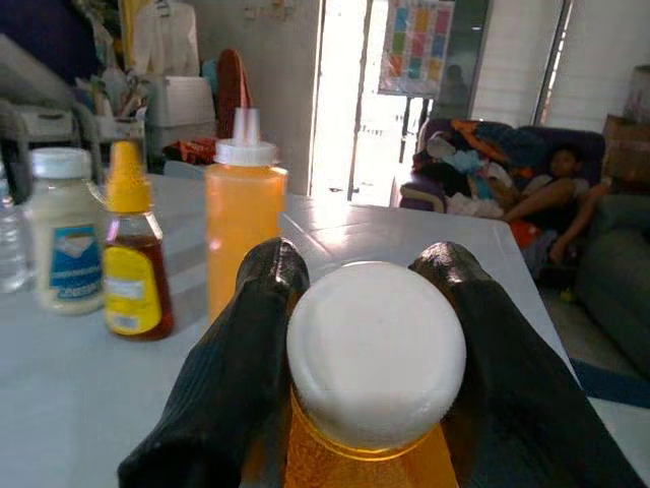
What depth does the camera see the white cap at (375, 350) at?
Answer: about 63 millimeters
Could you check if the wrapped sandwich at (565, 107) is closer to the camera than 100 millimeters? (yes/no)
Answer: This photo doesn't show any wrapped sandwich.
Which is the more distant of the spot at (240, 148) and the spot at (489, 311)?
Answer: the spot at (240, 148)
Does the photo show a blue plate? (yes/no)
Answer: no
